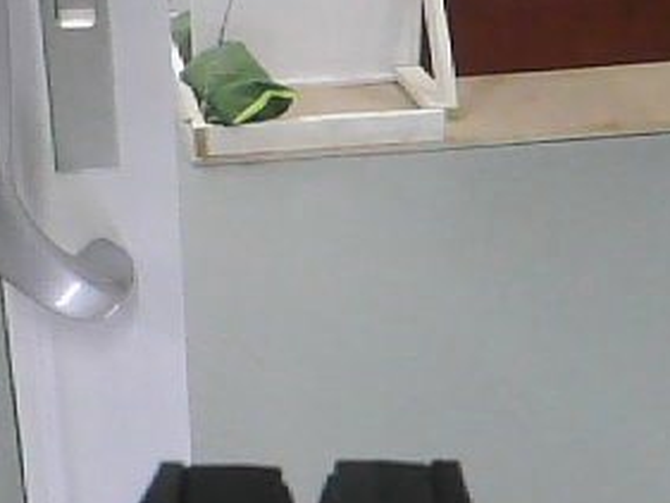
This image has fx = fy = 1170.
[request] How far into the scene is pixel (56, 125), counting from the camera? Roughly is fine.
[reply] roughly 0.5m
[request] Is pixel (585, 418) nearer to the point the photo was taken from than pixel (41, 225)?
[reply] no
[request] Distance, pixel (56, 125) to pixel (585, 418)? Roughly is fine.
[reply] roughly 1.4m
[request] Need depth of pixel (287, 234) from the camera. Roughly is fine.
[reply] roughly 2.4m
[request] what is distance of pixel (530, 461) to the camera
Roughly is fine.
[reply] roughly 1.7m
[request] What's the range from the camera to pixel (308, 380)? Roughly is fine.
[reply] roughly 1.9m
[request] Compute the depth of pixel (36, 132) in camera coordinates. Roughly is fine.
[reply] roughly 0.5m
